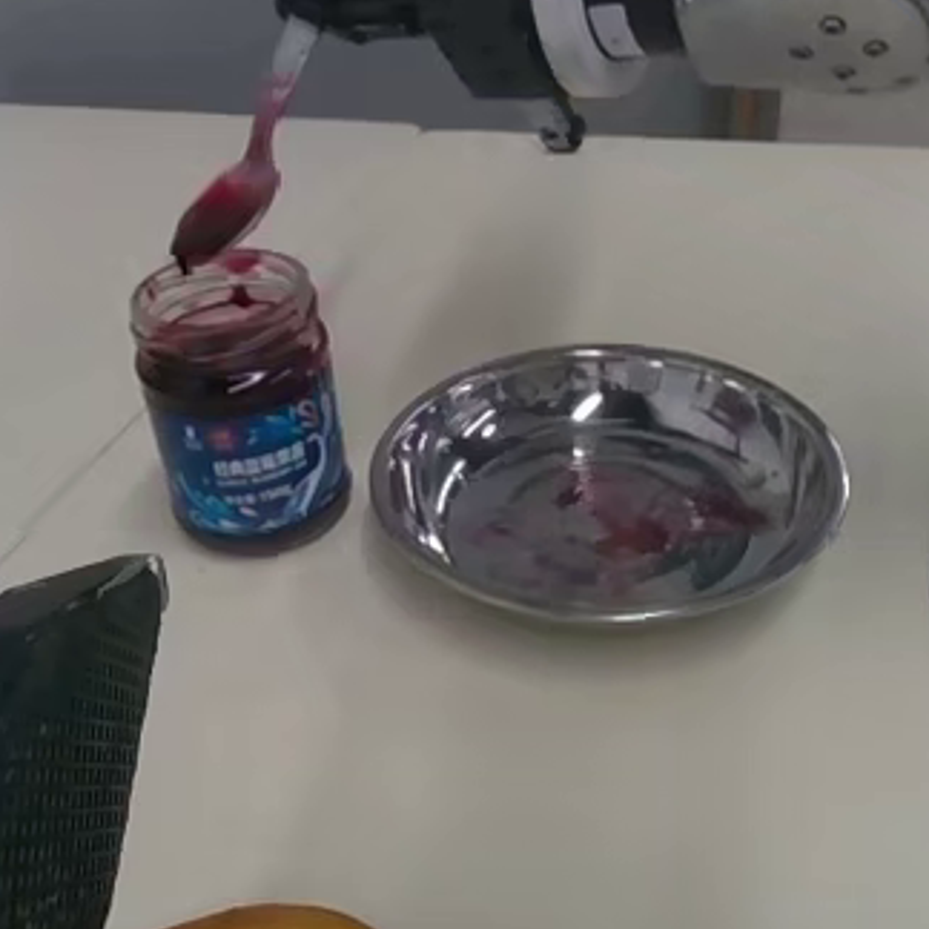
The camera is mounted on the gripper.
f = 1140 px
Query: Length of the jam jar (longest side)? (in m) Digits only.
Result: 0.086
Query: Edge to edge, how wide is the jam jar? (in m) Digits only.
Result: 0.052
